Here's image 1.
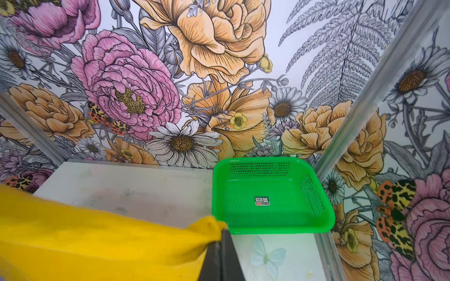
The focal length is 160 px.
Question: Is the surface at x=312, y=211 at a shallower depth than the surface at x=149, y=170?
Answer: yes

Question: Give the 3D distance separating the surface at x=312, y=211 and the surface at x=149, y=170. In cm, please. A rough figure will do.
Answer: 68 cm

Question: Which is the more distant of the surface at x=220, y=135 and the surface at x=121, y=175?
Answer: the surface at x=121, y=175

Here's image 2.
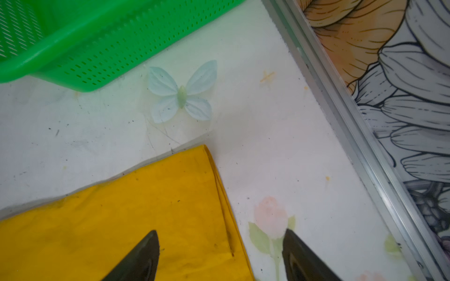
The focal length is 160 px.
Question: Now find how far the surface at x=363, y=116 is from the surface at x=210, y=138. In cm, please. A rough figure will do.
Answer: 25 cm

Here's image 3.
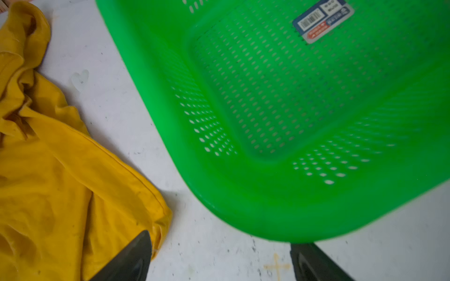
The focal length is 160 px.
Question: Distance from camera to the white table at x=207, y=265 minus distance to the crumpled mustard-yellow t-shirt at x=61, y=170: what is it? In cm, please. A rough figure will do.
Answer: -6 cm

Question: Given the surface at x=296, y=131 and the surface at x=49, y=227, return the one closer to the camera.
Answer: the surface at x=296, y=131

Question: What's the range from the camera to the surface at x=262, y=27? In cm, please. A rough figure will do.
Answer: 19 cm

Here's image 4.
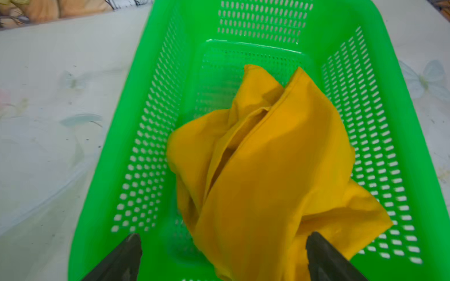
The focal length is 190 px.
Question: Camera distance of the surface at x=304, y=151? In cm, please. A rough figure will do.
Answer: 18 cm

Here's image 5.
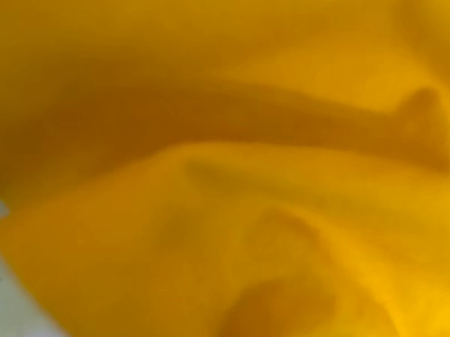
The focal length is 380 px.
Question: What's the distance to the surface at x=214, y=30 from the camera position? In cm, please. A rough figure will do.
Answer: 7 cm

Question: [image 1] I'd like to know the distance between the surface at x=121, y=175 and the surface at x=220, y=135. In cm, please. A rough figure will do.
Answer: 48 cm

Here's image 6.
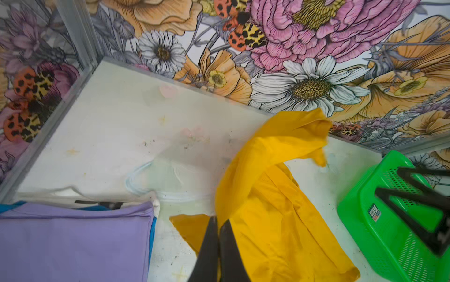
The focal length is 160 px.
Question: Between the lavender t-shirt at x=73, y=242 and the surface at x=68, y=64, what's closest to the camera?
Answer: the lavender t-shirt at x=73, y=242

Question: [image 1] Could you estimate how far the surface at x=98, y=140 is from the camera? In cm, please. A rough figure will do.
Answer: 70 cm

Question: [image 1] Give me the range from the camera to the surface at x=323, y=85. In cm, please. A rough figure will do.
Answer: 44 cm

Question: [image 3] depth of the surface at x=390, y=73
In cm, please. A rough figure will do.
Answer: 15 cm

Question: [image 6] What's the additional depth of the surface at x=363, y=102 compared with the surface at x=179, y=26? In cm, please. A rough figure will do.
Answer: 12 cm

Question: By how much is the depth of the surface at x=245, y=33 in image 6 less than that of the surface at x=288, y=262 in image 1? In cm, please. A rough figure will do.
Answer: 10 cm

